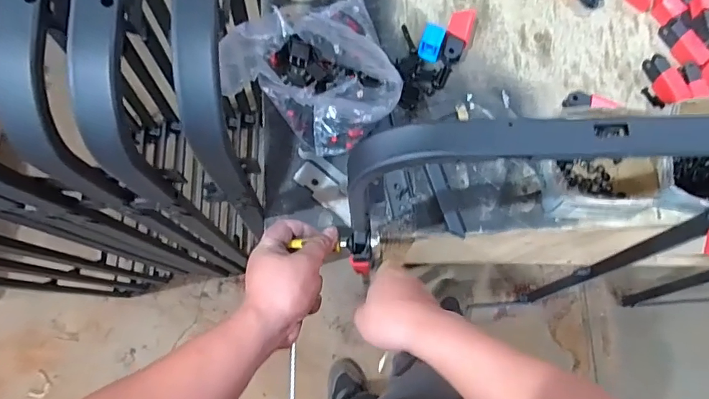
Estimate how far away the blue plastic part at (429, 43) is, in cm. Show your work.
Endpoints: (436, 24), (425, 62)
Physical size ≈ 5.8 cm
Size in the image = √((436 − 425)² + (62 − 24)²) = 40 px
Focal length ≈ 450 px
Distance from the camera = focal length × physical size / size in the image = 450 × 5.8 / 40 = 65.2 cm
